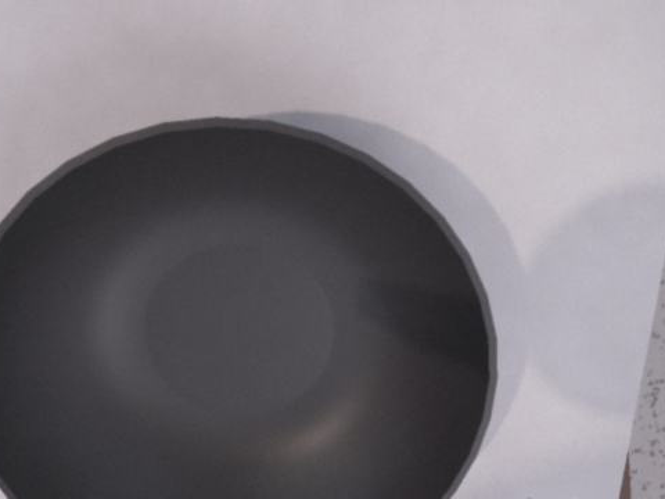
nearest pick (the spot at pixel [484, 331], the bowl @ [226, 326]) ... spot at pixel [484, 331]
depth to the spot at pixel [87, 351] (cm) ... 27.4
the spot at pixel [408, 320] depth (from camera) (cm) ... 27.3
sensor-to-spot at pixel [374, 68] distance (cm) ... 25.9
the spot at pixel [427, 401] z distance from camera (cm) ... 27.4
